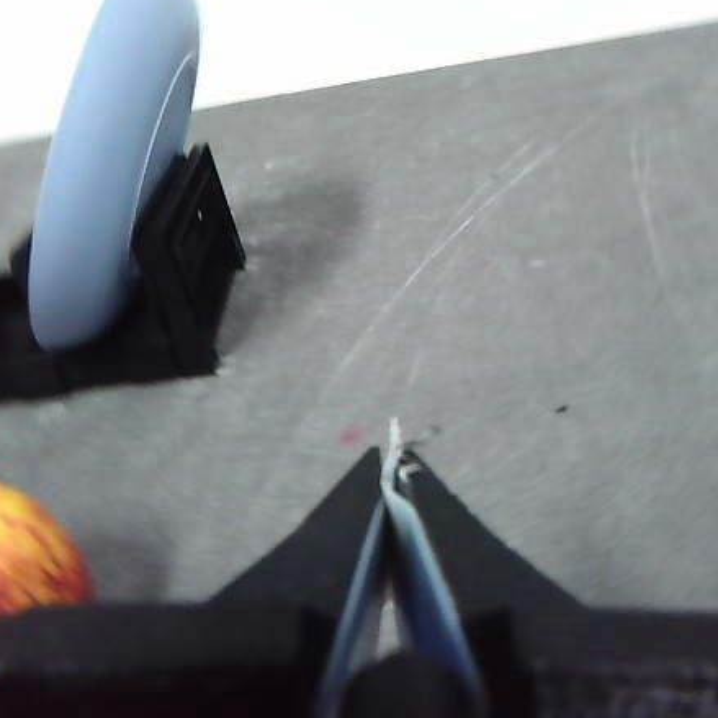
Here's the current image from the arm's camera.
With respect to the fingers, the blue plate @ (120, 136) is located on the left.
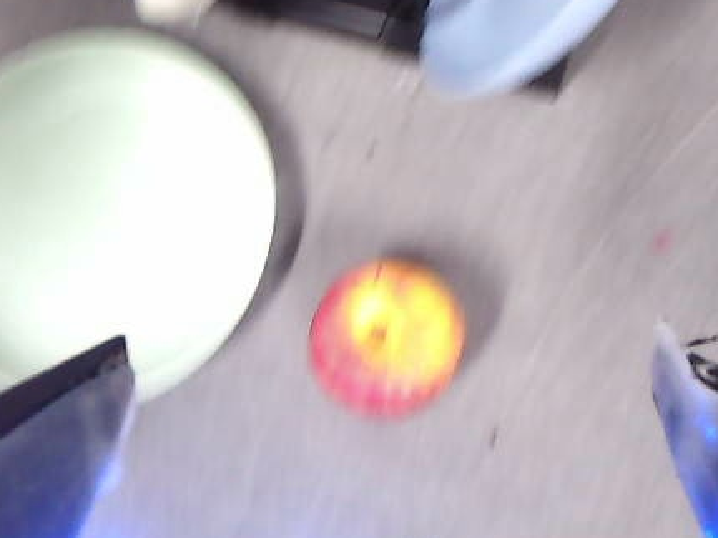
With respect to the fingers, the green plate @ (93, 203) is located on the left.
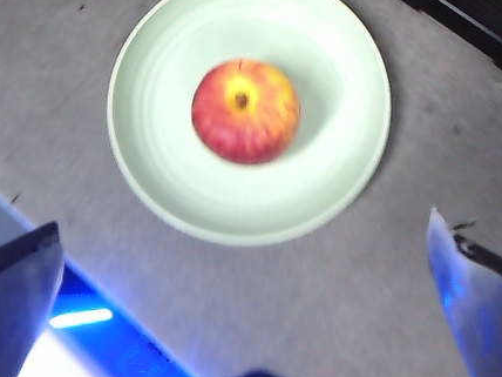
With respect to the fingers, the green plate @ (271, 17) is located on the right.
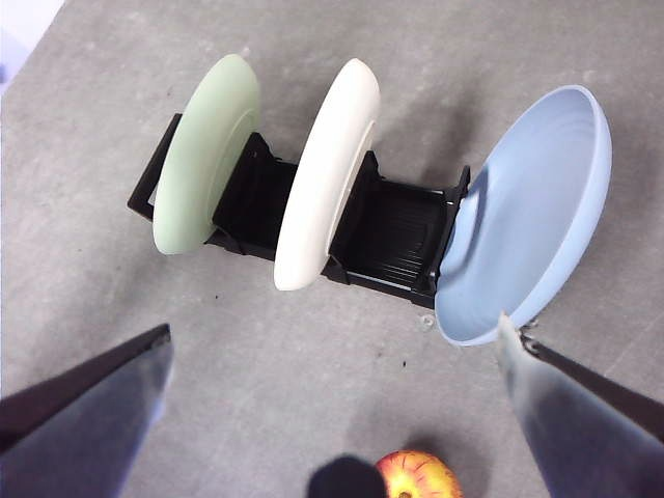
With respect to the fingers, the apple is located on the right.
